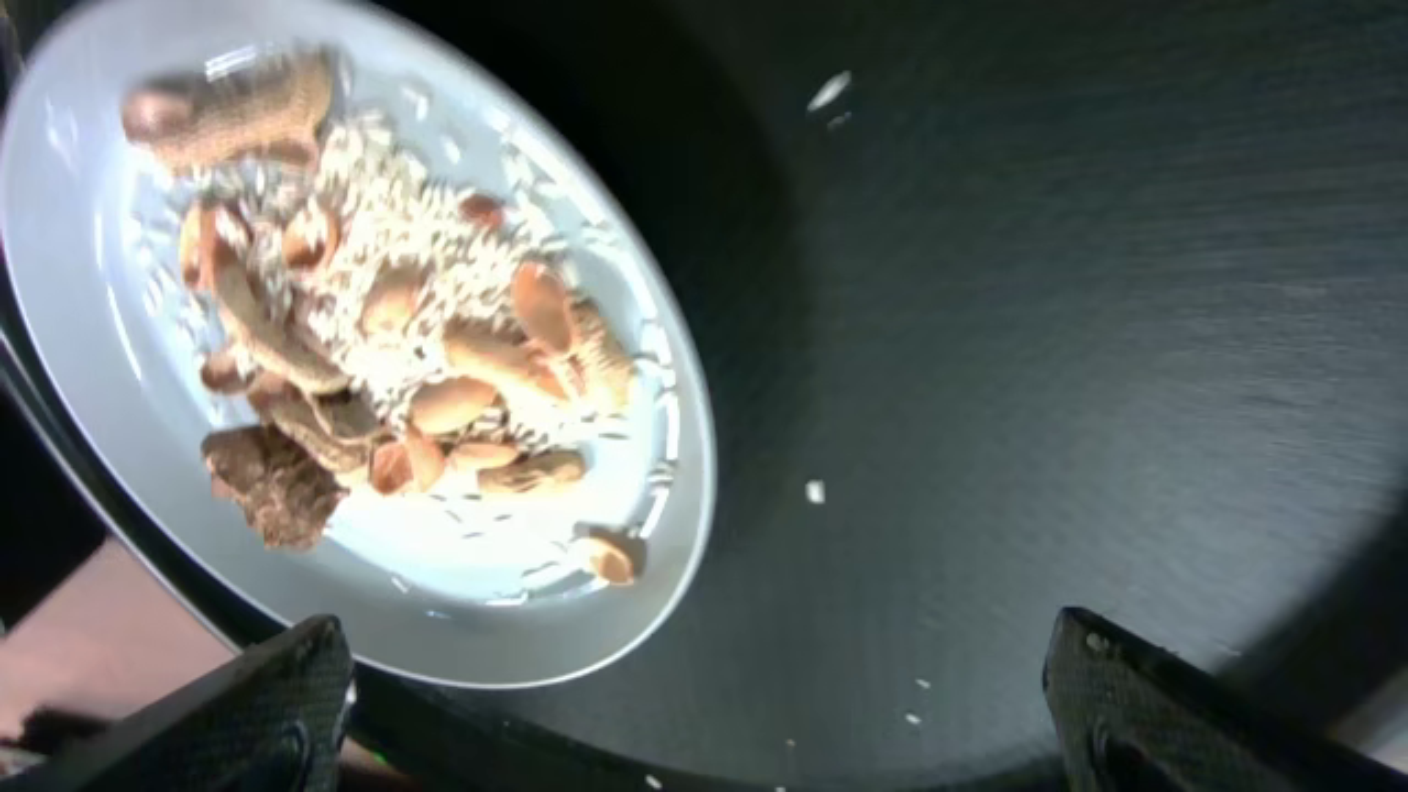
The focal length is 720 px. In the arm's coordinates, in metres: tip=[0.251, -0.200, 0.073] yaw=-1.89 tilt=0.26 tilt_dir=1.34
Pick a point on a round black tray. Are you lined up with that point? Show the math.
Round black tray: pixel (1039, 267)
Spot straight below the gripper: (790, 393)
Offset right in the image ≈ 0.045 m
Offset up in the image ≈ 0.035 m
Image right, in the arm's axes = (cos(yaw), sin(yaw)) = (cos(-1.89), sin(-1.89)) = (-0.314, -0.949)
Image up, in the arm's axes = (-sin(yaw), cos(yaw)) = (0.949, -0.314)
Move = offset right × image right + offset up × image up = 0.045 × (-0.314, -0.949) + 0.035 × (0.949, -0.314) = (0.019, -0.054) m
Goal = tip + move = (0.251, -0.200) + (0.019, -0.054) = (0.270, -0.254) m
Length of the move = √(0.019² + (-0.054)²) = 0.057 m
Lined up (within 0.02 m)? 0.057 ≥ 0.02, so no
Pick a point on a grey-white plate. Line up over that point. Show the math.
Grey-white plate: pixel (447, 625)
Spot straight below the gripper: (790, 393)
Offset right in the image ≈ -0.102 m
Offset up in the image ≈ -0.094 m
Image right, in the arm's axes = (cos(yaw), sin(yaw)) = (cos(-1.89), sin(-1.89)) = (-0.314, -0.949)
Image up, in the arm's axes = (-sin(yaw), cos(yaw)) = (0.949, -0.314)
Move = offset right × image right + offset up × image up = -0.102 × (-0.314, -0.949) + (-0.094) × (0.949, -0.314) = (-0.057, 0.126) m
Goal = tip + move = (0.251, -0.200) + (-0.057, 0.126) = (0.194, -0.074) m
Length of the move = √((-0.057)² + 0.126²) = 0.138 m
Lined up already (within 0.02 m)? 0.138 ≥ 0.02, so no
